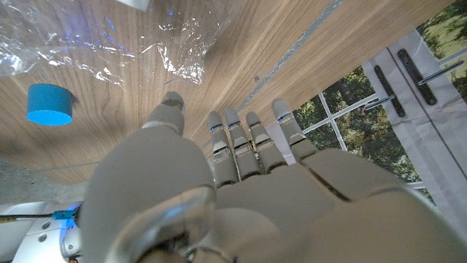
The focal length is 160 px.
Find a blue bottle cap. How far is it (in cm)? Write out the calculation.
Location: (49, 104)
Opposite edges: (49, 125), (51, 84)
Apparent span = √((51 - 49)² + (125 - 84)²) = 41 px
Actual span ≈ 5.0 cm
Depth = focal length · actual span / apparent span = 160 · 5.0 / 41 = 19.5 cm
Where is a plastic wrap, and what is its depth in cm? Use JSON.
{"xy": [87, 44], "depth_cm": 17.4}
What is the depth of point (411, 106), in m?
0.342
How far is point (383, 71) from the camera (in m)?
0.377
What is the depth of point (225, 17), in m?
0.193
